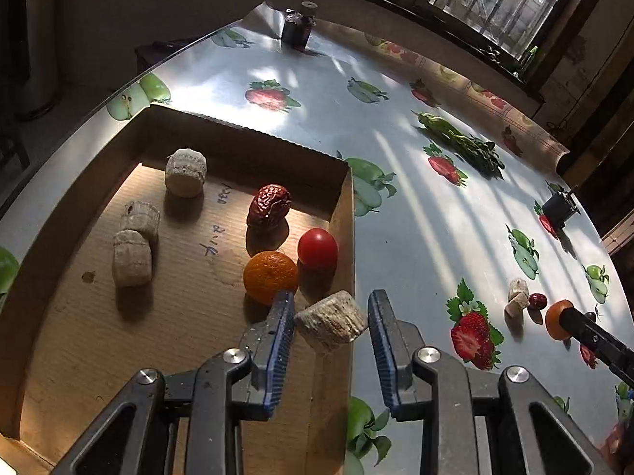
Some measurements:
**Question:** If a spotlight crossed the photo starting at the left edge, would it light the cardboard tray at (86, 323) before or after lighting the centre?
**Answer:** before

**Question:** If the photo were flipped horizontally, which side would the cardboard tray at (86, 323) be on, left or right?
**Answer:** right

